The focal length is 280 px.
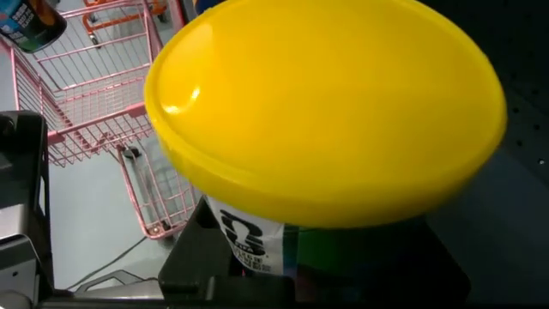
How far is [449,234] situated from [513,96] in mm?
161

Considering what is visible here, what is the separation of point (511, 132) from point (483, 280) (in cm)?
16.1

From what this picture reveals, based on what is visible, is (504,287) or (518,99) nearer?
(504,287)

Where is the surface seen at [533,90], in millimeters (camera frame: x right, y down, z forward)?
(246, -61, 268)

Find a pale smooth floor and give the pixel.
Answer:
[86, 224]

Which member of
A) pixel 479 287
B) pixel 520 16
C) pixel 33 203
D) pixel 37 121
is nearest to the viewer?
pixel 479 287

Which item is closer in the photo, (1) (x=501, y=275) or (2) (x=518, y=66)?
(1) (x=501, y=275)

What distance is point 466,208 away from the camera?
0.258 meters

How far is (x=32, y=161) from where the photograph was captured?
44.0 cm

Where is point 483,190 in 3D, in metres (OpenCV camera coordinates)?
(0.199, 0.034, 0.268)

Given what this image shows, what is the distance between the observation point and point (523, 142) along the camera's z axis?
0.281 m

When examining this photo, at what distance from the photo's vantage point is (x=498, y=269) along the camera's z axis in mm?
228

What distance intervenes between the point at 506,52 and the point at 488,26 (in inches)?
1.43

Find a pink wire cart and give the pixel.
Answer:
(112, 94)

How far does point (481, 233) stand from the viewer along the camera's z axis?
0.800ft

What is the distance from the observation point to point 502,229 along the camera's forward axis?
24.6 centimetres

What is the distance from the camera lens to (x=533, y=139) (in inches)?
10.75

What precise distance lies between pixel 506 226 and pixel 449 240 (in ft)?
0.186

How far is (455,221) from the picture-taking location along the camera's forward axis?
250 millimetres
